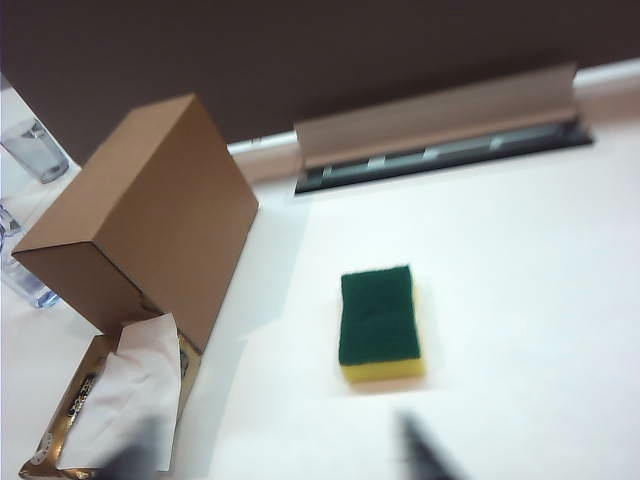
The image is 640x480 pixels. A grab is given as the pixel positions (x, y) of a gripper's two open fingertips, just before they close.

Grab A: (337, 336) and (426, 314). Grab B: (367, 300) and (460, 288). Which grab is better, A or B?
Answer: A

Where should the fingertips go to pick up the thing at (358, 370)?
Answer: [[335, 332], [430, 320]]

